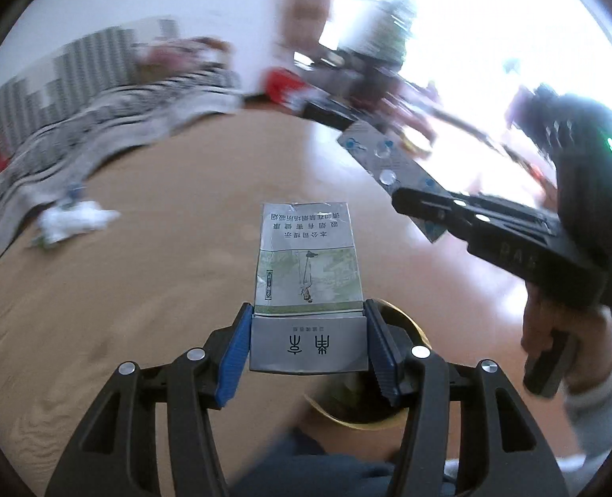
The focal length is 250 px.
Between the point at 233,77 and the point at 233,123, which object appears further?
the point at 233,77

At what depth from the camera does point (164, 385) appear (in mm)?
65

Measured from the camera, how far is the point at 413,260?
0.283 m

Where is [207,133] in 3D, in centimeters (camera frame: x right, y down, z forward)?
(-22.1, -25.6, 47.2)

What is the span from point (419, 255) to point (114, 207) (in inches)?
17.87

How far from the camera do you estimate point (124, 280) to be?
0.723ft

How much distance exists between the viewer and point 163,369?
0.074 meters

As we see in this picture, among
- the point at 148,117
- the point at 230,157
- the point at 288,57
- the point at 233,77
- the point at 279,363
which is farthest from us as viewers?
the point at 288,57

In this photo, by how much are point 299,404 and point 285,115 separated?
2.062 ft

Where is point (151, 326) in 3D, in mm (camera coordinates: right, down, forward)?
(-150, 76, 194)

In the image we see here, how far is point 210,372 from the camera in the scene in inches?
2.83

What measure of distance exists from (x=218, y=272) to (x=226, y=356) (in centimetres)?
17.9

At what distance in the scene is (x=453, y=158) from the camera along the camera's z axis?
69.02 inches

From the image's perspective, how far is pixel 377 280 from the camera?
0.259m

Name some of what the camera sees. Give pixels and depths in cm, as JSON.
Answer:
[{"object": "wooden table", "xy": [165, 227], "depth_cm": 27.9}, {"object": "grey-green cigarette pack", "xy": [308, 262], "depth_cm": 13.3}]

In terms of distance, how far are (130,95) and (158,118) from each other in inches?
7.55

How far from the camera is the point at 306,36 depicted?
164.4 centimetres

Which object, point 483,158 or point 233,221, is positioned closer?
point 233,221
